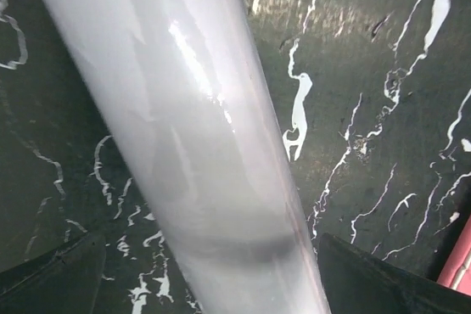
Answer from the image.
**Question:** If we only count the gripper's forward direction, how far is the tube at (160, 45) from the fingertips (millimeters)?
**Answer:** 22 millimeters

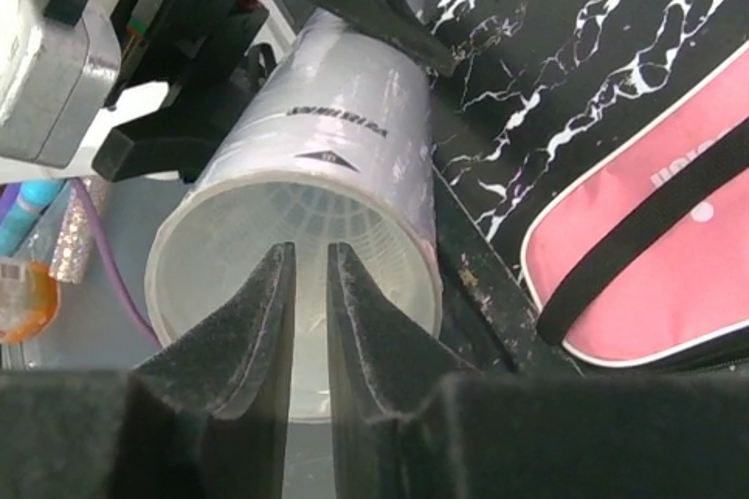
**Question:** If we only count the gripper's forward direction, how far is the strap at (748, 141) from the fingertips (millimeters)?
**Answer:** 138 millimeters

